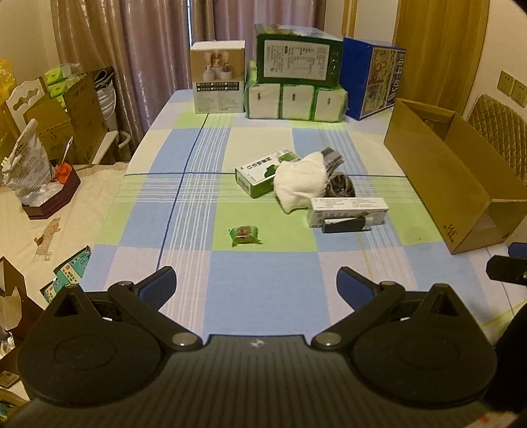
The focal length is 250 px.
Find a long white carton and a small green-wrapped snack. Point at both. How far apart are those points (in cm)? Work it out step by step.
Long white carton: at (348, 208), depth ≈ 34.3 cm
Small green-wrapped snack: at (244, 234), depth ≈ 33.7 cm
Difference across the image ≈ 15.4 cm
Depth difference = 34.3 - 33.7 = 0.6 cm
Total distance = √(difference across the image² + depth difference²) = √(15.4² + 0.6²) = 15.4 cm
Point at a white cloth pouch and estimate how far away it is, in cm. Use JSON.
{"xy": [301, 183], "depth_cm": 37.3}
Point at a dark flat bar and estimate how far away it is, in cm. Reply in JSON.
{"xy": [346, 226], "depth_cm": 35.2}
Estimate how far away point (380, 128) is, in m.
0.601
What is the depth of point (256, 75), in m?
0.520
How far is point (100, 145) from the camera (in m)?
1.133
